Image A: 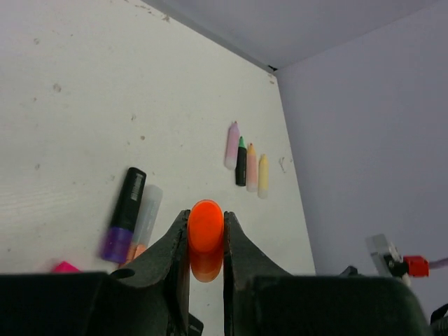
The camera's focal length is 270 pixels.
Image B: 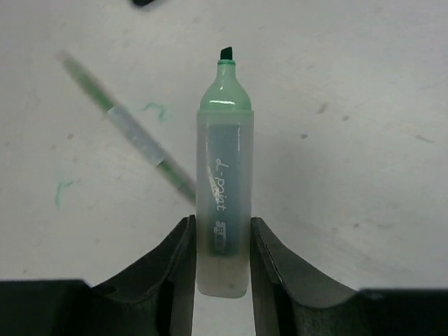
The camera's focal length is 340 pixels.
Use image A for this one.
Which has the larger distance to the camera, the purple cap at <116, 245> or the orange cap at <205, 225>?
purple cap
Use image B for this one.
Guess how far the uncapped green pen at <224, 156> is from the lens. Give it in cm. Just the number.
12.2
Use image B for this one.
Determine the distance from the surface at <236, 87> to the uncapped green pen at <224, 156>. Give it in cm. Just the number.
2.8
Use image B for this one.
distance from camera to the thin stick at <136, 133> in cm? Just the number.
23.0
